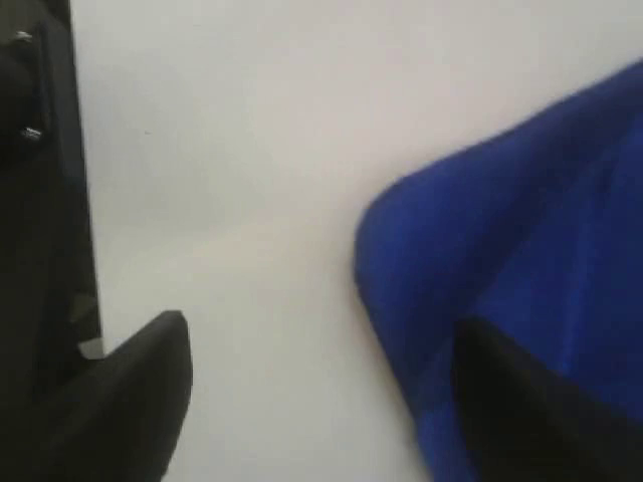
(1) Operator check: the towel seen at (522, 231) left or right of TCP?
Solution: Right.
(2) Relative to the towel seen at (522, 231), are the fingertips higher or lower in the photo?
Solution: Lower.
